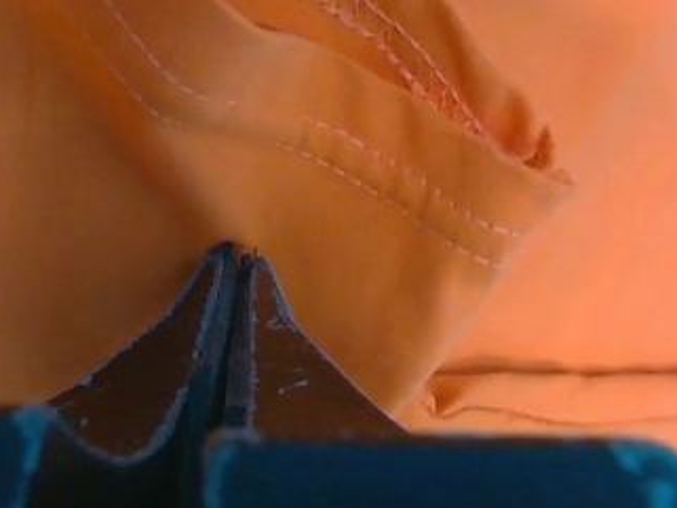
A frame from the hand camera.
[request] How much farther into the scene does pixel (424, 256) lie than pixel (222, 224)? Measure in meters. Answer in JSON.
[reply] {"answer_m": 0.024}
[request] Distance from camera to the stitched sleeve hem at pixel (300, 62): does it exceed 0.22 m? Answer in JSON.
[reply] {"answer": false}
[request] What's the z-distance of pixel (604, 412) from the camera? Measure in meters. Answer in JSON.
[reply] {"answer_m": 0.236}
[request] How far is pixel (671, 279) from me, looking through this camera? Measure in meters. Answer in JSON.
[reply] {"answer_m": 0.227}
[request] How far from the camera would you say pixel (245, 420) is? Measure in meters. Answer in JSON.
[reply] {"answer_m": 0.080}
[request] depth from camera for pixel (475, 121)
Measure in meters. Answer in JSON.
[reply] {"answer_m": 0.164}
